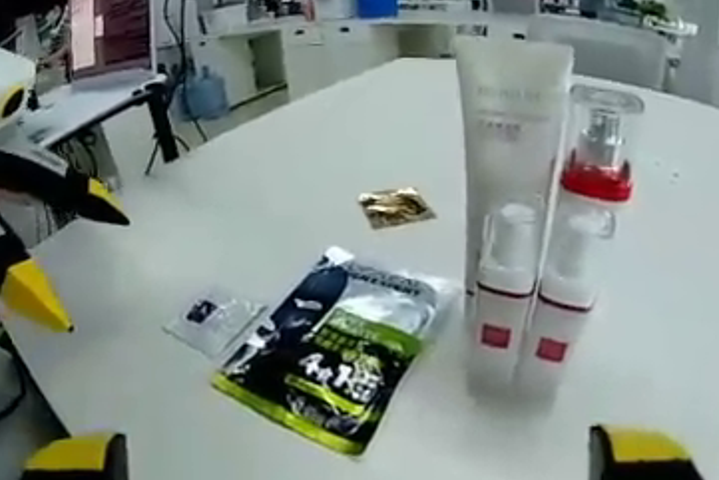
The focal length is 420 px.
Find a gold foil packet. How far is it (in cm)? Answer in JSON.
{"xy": [387, 208], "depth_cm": 42.2}
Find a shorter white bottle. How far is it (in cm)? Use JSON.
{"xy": [506, 273], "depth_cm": 18.0}
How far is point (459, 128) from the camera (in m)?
0.601
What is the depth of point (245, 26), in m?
3.147
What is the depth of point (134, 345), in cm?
29.0
